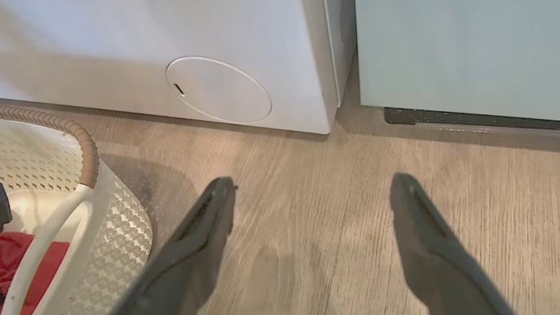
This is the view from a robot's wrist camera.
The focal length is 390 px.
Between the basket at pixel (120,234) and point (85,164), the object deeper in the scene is the basket at pixel (120,234).
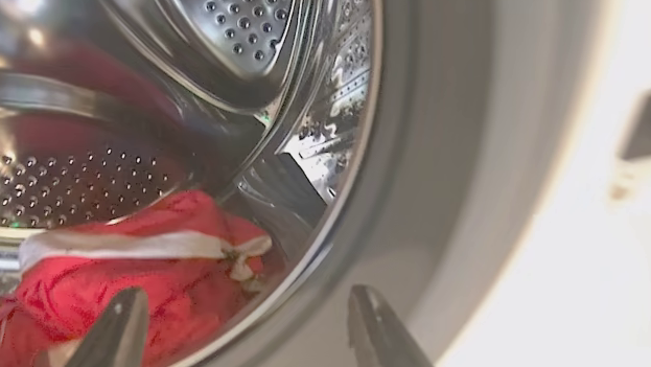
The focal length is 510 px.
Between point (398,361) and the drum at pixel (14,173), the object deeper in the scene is the drum at pixel (14,173).
